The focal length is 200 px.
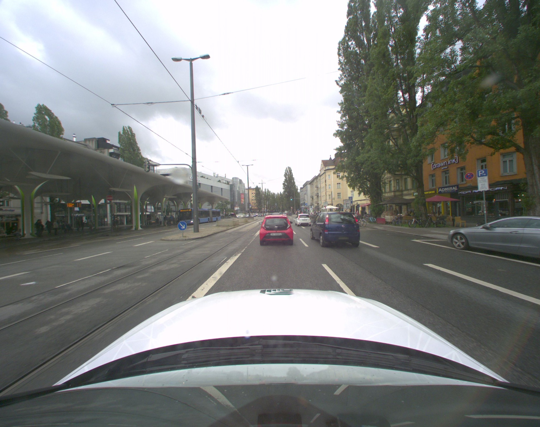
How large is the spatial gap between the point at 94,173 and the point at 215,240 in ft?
69.4

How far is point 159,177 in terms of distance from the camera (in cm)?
2415

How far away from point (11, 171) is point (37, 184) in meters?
2.21

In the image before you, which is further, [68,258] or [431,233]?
[431,233]

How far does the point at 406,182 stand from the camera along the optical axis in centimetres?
3198

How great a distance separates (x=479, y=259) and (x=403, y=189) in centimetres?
2993

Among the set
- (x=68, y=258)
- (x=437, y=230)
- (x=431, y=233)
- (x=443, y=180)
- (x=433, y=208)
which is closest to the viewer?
(x=68, y=258)

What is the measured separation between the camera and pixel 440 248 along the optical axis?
8.31 m

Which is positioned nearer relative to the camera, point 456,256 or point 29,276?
point 29,276

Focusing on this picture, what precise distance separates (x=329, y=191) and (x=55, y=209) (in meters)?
76.2

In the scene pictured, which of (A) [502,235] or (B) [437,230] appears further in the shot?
(B) [437,230]

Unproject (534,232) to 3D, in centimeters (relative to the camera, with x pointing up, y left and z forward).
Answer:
(-56, -751, 583)

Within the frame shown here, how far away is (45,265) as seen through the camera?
6474 mm

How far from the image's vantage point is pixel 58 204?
42.2 m

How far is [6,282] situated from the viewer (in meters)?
4.76

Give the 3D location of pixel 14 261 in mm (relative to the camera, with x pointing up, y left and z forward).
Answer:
(-1894, 10093, 7859)

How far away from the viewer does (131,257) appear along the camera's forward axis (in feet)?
24.4

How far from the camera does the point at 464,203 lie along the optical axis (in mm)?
20457

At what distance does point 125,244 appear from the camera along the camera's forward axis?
37.9 feet

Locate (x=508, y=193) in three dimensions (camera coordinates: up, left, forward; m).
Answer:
(1.50, -19.18, 16.52)

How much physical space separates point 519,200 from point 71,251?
2292cm

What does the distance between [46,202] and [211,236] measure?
4250 cm

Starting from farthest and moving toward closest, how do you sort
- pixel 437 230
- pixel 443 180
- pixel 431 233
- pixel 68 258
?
1. pixel 443 180
2. pixel 437 230
3. pixel 431 233
4. pixel 68 258
